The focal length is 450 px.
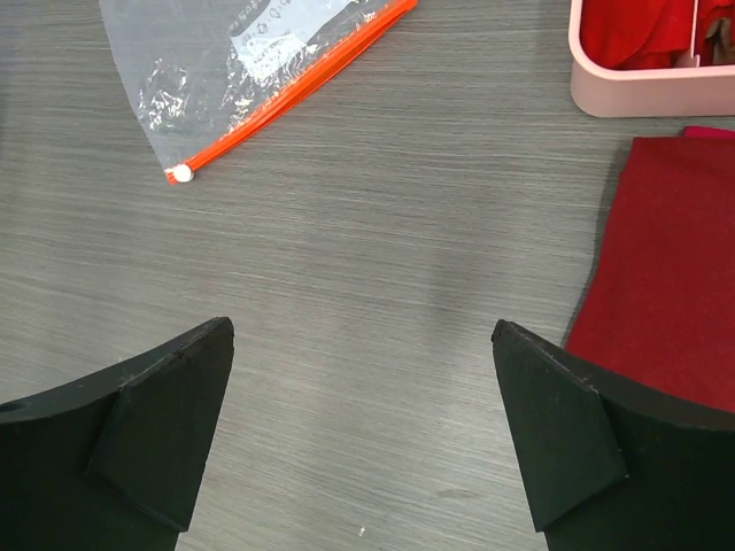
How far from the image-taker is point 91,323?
1.503 ft

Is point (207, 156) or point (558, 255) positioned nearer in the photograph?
point (558, 255)

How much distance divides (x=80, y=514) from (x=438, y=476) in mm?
308

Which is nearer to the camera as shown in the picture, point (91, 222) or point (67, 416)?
point (67, 416)

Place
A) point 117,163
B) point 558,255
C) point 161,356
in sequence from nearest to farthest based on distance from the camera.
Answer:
point 161,356 < point 558,255 < point 117,163

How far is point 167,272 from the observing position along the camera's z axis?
0.430 m

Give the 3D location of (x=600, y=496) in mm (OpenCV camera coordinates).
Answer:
(42, 40, 80)

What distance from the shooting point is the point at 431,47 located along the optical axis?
0.358m

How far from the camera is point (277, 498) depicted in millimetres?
383

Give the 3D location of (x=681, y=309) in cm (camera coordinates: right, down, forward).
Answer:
(19.0, 2.1, 27.1)

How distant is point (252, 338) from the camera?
39.8cm

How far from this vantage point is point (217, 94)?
417 mm

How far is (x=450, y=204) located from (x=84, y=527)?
0.309 metres

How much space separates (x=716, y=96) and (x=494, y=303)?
18.1 centimetres

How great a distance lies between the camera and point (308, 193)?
38.6cm

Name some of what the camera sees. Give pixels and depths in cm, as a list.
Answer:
- zipper (293, 92): 38.1 cm

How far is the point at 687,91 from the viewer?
25.1 centimetres

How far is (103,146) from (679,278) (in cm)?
52.1
